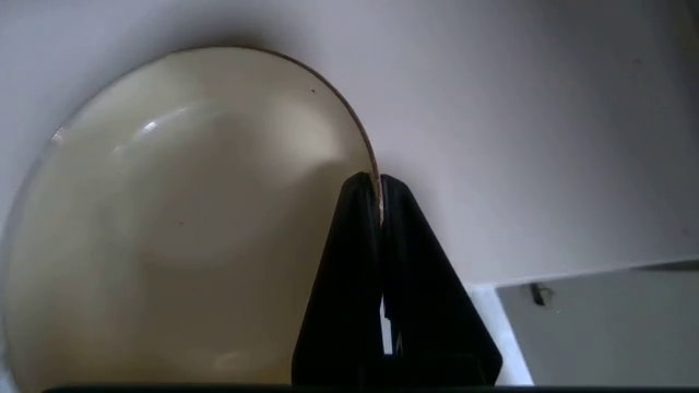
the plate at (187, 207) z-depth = 17.8 cm
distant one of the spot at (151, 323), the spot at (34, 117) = the spot at (34, 117)
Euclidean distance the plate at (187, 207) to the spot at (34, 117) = 11.3 cm
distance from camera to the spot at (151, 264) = 17.7 cm
